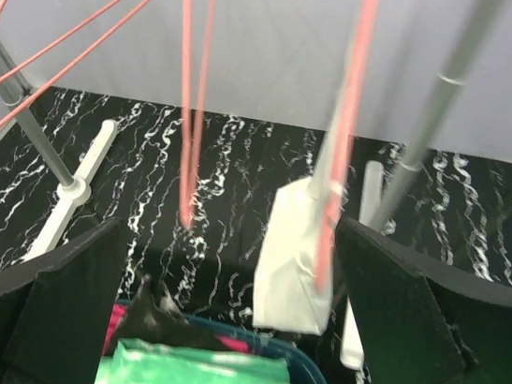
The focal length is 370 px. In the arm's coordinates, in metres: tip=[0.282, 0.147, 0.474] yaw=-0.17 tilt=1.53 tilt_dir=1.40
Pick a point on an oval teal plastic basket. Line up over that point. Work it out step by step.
Oval teal plastic basket: at (307, 378)
Where the gripper would land: (256, 376)
Gap right in the image: about 0.062 m
Gap up in the image: about 0.005 m
Image right, in the arm's axes = (cos(yaw), sin(yaw)) = (cos(-0.17), sin(-0.17)) = (0.986, -0.169)
Image up, in the arm's axes = (-sin(yaw), cos(yaw)) = (0.169, 0.986)
Move = gap right * image right + gap up * image up = 0.062 * (0.986, -0.169) + 0.005 * (0.169, 0.986) = (0.062, -0.006) m
Goal = tip + move = (0.282, 0.147) + (0.062, -0.006) = (0.344, 0.141) m
Length of the move = sqrt(0.062^2 + (-0.006)^2) = 0.062 m
Lined up before the move (within 0.02 m)? 0.062 >= 0.02, so no
